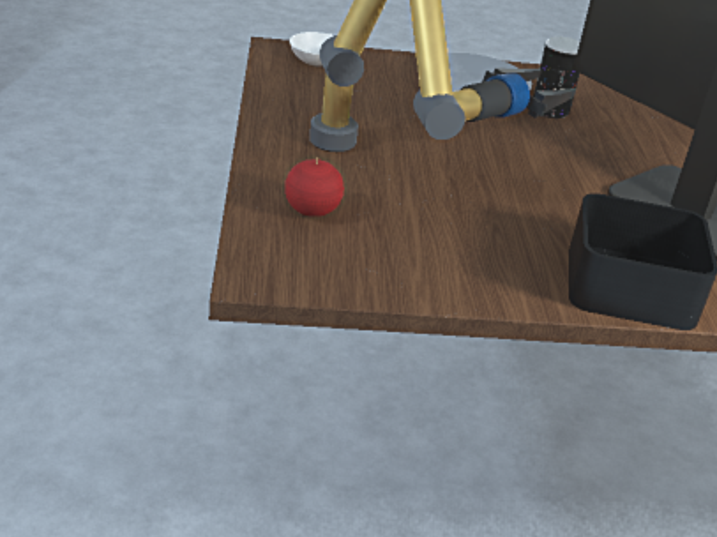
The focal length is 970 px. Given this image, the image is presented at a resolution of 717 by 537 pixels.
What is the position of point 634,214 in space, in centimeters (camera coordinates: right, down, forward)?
(35.8, -7.0, 124.6)

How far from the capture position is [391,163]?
141.8 centimetres

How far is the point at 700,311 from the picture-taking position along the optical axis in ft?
3.761

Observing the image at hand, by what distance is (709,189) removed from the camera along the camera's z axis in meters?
1.331

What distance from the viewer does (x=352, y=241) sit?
123.7 centimetres

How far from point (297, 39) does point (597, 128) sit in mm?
541

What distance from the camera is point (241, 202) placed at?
4.213ft

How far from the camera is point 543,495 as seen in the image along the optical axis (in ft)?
6.084

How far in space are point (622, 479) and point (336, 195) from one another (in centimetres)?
100.4

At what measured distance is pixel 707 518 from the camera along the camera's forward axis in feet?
6.072

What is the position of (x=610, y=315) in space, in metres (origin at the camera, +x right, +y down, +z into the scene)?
(0.303, 0.056, 1.163)

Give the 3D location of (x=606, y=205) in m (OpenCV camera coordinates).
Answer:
(0.321, -0.081, 1.247)

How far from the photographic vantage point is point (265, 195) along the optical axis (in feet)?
4.284

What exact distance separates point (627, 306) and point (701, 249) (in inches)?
5.27

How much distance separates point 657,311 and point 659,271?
0.190 ft

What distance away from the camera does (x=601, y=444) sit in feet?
6.517
